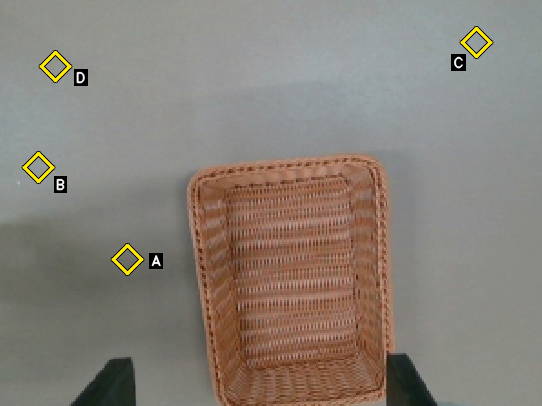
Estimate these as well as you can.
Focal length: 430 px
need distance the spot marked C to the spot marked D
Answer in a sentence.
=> From the spot marked C to the spot marked D it is 53.6 cm.
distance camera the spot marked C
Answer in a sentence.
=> Seen from the camera, the spot marked C lies at a depth of 52.9 cm.
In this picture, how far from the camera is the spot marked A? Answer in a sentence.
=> Relative to the camera, the spot marked A sits at a depth of 59.6 cm.
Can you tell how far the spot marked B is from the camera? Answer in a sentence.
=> The spot marked B sits 57.7 cm from the camera.
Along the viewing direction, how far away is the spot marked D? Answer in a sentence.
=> Looking through the camera, the spot marked D is about 55.3 cm away.
